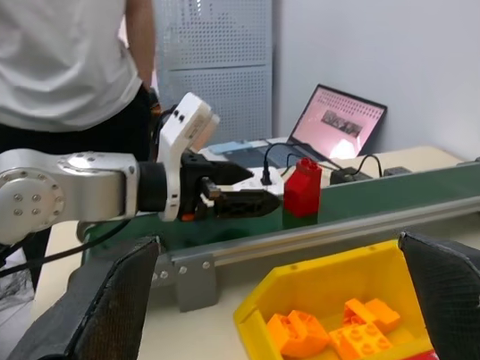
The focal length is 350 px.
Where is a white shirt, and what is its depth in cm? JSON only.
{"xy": [59, 71], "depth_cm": 78.3}
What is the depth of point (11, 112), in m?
0.785
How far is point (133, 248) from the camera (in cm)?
8.6
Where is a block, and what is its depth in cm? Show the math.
Pixel: (355, 341)
Opposite edges: (333, 347), (383, 334)
Apparent size = sqrt((383 - 333)^2 + (347 - 334)^2) = 52 px
Actual size: about 4.4 cm
Distance = focal length * actual size / apparent size = 350 * 4.4 / 52 = 29.6 cm
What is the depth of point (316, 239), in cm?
38.2
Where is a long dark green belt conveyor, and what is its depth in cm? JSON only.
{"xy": [357, 209], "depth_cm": 40.9}
